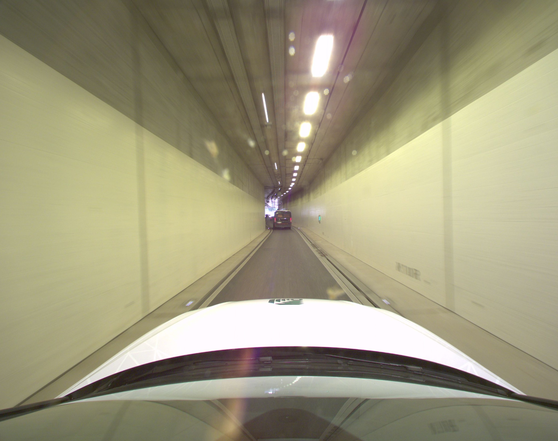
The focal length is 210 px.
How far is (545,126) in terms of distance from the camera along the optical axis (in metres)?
2.04

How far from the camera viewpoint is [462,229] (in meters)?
3.04

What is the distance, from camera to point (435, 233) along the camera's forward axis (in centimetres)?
356

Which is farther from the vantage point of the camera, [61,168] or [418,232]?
[418,232]

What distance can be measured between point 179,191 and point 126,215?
158cm

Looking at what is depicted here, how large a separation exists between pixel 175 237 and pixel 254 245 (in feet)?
25.2

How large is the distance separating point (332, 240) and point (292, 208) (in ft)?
81.3

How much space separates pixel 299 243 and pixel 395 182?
8137 millimetres

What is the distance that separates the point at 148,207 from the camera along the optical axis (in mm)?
3485

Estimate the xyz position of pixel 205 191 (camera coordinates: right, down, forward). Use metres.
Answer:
(-2.25, -0.80, 6.06)

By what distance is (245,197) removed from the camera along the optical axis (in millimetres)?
12247

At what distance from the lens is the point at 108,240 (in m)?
2.70

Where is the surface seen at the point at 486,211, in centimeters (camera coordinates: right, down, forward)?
(261, -10, 267)

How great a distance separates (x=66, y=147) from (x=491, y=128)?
4.86 meters

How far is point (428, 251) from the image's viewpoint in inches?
148

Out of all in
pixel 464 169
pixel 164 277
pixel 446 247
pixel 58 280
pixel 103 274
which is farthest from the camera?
pixel 164 277

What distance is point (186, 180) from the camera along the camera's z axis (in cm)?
491

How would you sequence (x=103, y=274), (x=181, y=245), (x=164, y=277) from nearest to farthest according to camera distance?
(x=103, y=274)
(x=164, y=277)
(x=181, y=245)

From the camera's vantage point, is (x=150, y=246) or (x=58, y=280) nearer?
(x=58, y=280)

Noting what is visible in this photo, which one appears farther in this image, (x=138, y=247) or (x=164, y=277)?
(x=164, y=277)

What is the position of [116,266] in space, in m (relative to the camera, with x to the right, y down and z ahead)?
(-2.23, 0.63, 2.80)

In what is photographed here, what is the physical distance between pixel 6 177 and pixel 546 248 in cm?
492

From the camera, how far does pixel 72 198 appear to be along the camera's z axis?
7.40 feet
